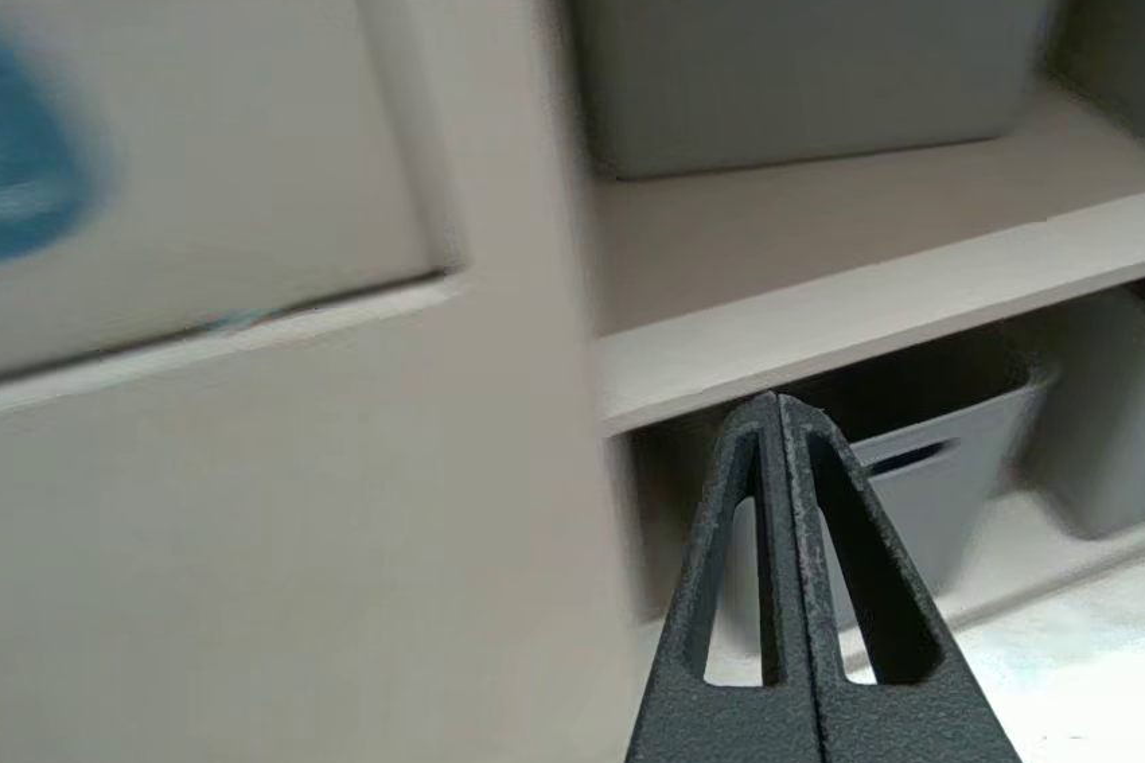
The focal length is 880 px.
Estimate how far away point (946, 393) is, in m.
0.803
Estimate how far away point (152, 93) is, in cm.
29.1
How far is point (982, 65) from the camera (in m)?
0.631
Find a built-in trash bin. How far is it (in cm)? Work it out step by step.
Pixel: (752, 62)
Opposite edges: (579, 70), (1028, 70)
Span in the image = 1028 - 579 = 449 px
True span ~ 32.6 cm
Depth = focal length * true span / span in the image = 880 * 32.6 / 449 = 63.9 cm
